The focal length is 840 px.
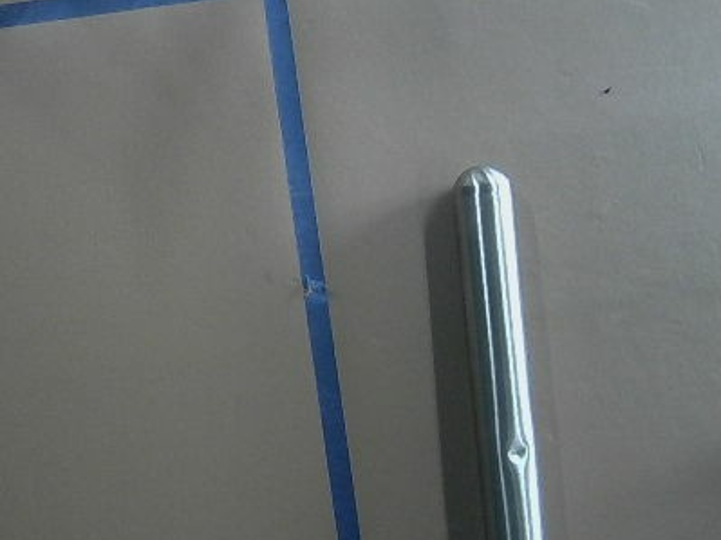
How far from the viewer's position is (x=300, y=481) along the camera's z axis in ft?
1.196

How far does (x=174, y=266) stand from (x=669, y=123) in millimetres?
223

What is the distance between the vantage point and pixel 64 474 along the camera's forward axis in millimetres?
355

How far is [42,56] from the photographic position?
0.350 meters

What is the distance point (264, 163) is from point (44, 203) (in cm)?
9.6

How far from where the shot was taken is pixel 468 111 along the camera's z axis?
36.7 cm

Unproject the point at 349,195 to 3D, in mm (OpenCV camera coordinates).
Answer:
(-5, -32, 363)

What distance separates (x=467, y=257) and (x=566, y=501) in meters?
0.116

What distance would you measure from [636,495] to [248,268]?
19.6 cm

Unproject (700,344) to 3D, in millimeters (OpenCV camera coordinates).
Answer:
(147, 32, 379)

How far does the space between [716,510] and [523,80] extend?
0.206m

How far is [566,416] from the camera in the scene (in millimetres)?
374

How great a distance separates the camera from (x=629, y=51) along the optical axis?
373mm

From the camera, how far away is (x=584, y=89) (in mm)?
371

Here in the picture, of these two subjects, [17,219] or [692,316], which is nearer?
[17,219]

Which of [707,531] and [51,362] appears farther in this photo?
[707,531]

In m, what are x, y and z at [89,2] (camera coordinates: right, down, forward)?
(-0.116, -0.115, 0.351)

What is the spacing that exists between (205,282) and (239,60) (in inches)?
3.81

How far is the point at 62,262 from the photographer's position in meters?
0.353

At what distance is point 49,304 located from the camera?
35.3 centimetres
